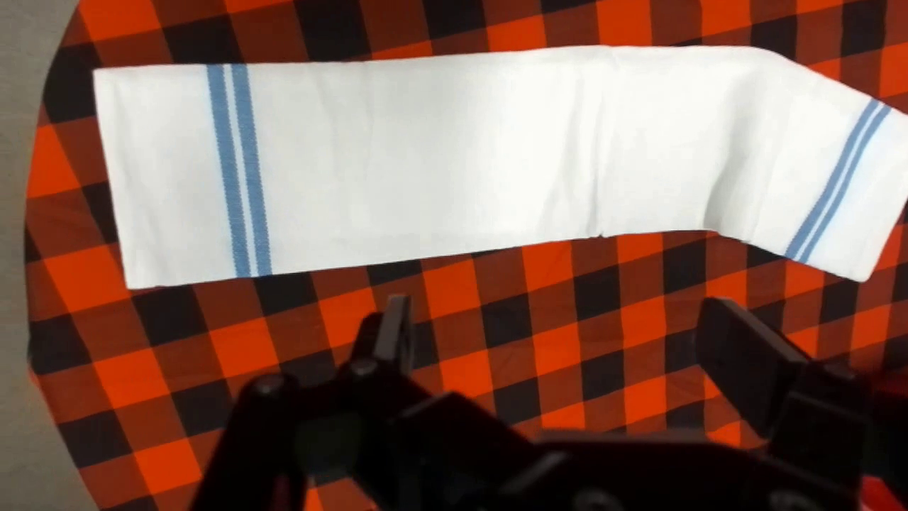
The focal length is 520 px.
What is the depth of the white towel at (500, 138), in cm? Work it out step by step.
True size ≈ 13.9 cm
Edge pixels: (500, 53), (502, 247)
Size in pixels = √((502 − 500)² + (247 − 53)²) = 194 px
Distance = focal length × true size / size in pixels = 520 × 13.9 / 194 = 37.3 cm
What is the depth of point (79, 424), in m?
0.379
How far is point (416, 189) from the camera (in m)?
0.374
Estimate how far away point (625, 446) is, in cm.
9.6
